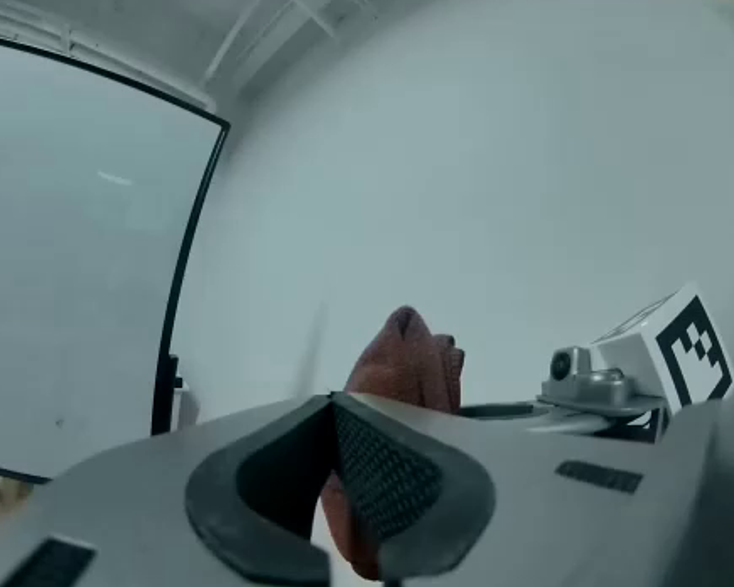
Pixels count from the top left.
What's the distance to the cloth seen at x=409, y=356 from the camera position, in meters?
0.138
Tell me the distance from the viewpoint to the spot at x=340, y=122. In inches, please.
42.8
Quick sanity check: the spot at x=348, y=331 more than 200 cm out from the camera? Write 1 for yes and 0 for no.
0
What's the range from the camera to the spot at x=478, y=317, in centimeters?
60.6
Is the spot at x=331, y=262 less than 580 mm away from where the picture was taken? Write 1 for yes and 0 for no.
0
